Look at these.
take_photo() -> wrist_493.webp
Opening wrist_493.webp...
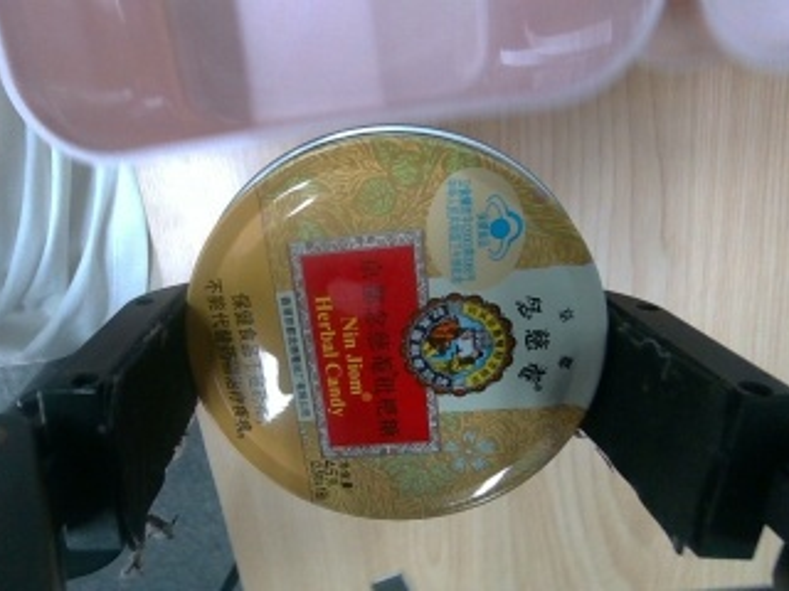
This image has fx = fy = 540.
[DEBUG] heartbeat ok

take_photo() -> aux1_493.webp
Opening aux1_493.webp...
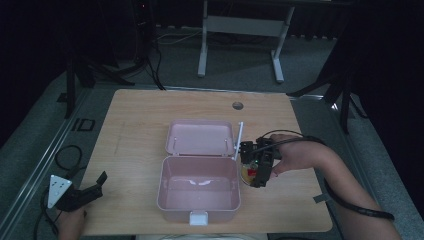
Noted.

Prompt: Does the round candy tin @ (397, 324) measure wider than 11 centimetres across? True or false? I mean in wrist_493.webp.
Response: false

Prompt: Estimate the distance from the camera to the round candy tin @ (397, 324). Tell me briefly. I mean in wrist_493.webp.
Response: 8.3 centimetres from the camera.

